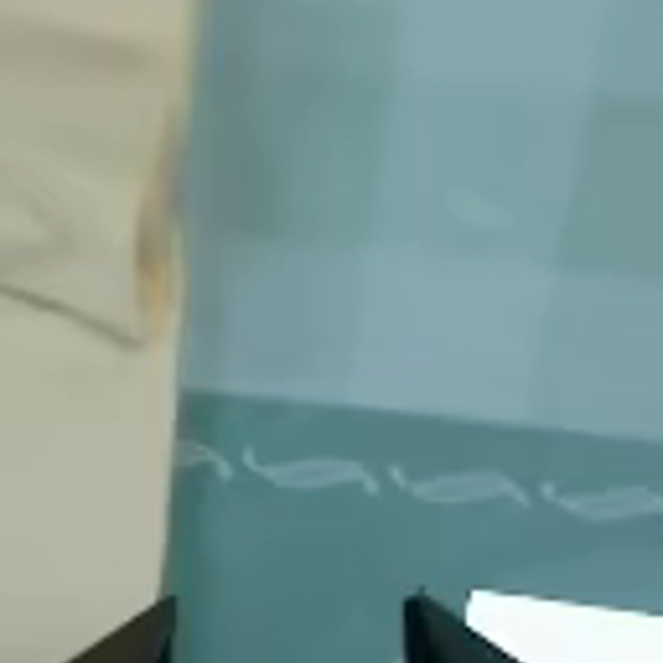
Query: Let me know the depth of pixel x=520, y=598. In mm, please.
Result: Around 298 mm.
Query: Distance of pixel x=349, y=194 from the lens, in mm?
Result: It's about 259 mm away.
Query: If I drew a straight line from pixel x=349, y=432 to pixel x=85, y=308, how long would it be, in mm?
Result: Straight line: 69 mm.
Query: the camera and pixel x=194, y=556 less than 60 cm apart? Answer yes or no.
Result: yes
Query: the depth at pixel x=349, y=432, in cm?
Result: I'd estimate 28.2 cm.
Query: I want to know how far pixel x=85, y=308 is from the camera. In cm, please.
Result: Depth: 27.3 cm.
